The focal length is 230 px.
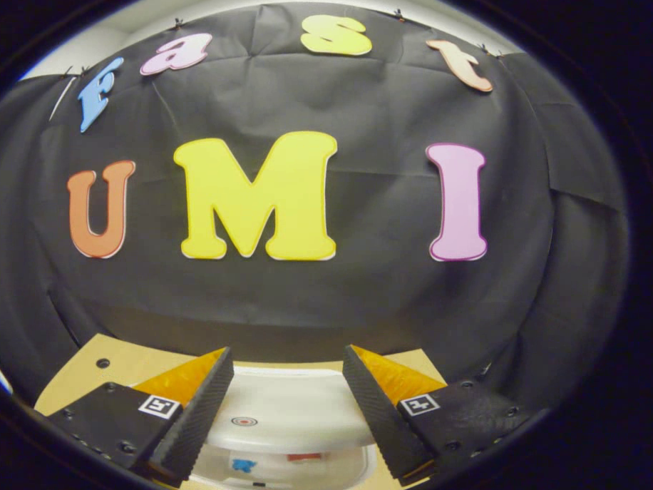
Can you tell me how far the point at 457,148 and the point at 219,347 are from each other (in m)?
0.835

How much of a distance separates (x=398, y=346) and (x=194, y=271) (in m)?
0.604

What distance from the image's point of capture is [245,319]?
1.622 ft

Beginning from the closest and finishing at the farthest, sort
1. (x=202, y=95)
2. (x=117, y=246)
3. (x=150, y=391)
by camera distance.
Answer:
(x=150, y=391) < (x=202, y=95) < (x=117, y=246)

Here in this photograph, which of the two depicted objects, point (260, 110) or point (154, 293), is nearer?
point (260, 110)

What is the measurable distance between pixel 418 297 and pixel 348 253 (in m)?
0.221

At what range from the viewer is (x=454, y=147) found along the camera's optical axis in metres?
0.429

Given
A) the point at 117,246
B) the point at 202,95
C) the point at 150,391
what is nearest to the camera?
the point at 150,391

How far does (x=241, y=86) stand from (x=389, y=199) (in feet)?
1.488

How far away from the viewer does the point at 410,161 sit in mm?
450

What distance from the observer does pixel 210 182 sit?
41.9 centimetres

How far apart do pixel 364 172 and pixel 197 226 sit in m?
0.380

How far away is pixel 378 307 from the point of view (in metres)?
0.519

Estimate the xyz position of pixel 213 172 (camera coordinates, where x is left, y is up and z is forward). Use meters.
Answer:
(0.231, 0.176, 0.415)

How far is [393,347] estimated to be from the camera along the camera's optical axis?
58.5 cm

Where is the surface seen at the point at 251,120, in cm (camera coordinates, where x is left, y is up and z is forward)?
(14.8, 30.7, 40.5)

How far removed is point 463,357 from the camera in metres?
0.604

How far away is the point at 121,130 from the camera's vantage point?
344 millimetres

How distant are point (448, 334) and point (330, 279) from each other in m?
0.448

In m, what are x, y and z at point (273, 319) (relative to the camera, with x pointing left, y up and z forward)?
(0.121, -0.201, 0.502)

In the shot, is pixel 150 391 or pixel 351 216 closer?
pixel 150 391

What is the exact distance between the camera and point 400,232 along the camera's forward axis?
0.477m

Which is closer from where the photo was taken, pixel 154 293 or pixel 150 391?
pixel 150 391
